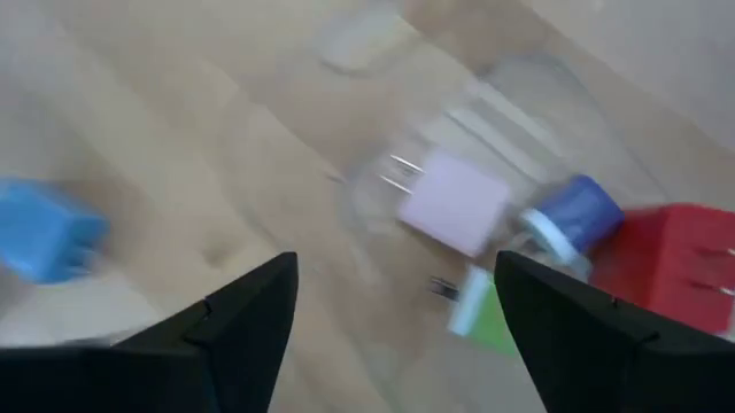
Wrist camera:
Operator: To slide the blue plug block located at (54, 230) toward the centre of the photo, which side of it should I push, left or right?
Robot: left
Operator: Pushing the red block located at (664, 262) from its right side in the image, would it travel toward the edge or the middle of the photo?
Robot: the middle
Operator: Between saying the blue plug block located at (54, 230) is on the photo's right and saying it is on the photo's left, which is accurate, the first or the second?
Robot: the second
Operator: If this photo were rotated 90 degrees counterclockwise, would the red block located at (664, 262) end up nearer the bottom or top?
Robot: top
